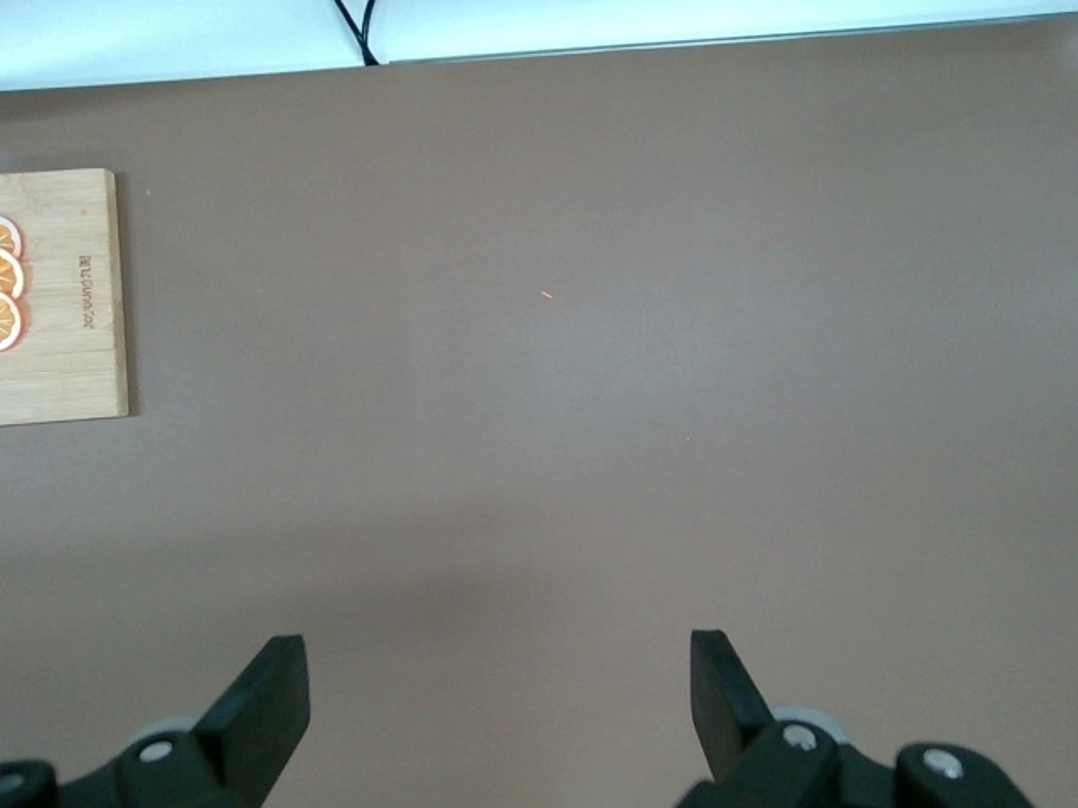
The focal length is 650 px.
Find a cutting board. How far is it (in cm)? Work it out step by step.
Position in the image: (61, 303)
Opposite edges: (50, 172), (64, 419)
Apparent span = sqrt((64 - 50)^2 + (419 - 172)^2) = 247 px
Real span ≈ 23.5 cm
Depth = focal length * real span / apparent span = 650 * 23.5 / 247 = 61.8 cm
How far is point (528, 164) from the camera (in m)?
0.636
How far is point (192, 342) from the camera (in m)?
0.630
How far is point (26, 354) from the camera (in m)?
0.608
